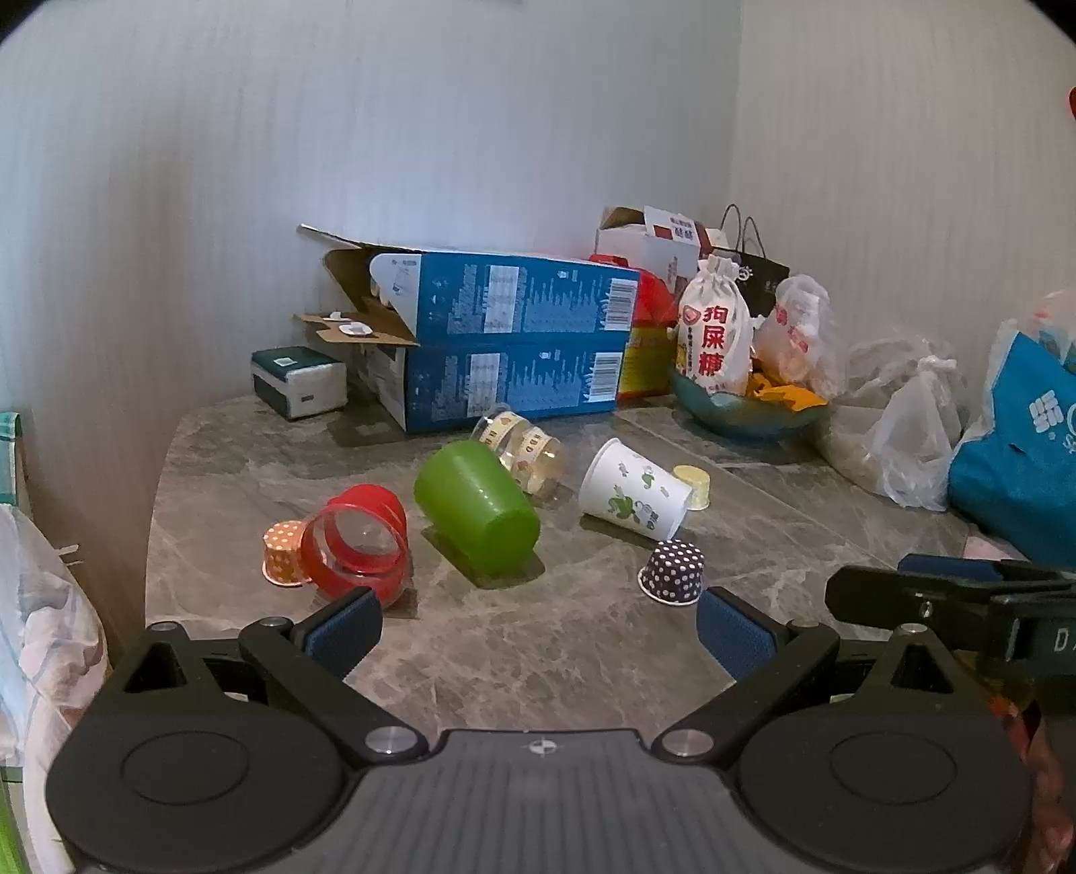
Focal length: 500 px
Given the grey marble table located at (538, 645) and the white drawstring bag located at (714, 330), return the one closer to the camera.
The grey marble table.

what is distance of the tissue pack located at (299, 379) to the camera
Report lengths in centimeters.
~54.1 centimeters.

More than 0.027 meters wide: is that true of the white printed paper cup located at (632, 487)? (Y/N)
Y.

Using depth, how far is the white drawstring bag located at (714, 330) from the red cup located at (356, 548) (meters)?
~0.493 meters.

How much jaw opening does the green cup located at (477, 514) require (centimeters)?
~6.1 centimeters.

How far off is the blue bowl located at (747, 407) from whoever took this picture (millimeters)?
~577 millimeters.

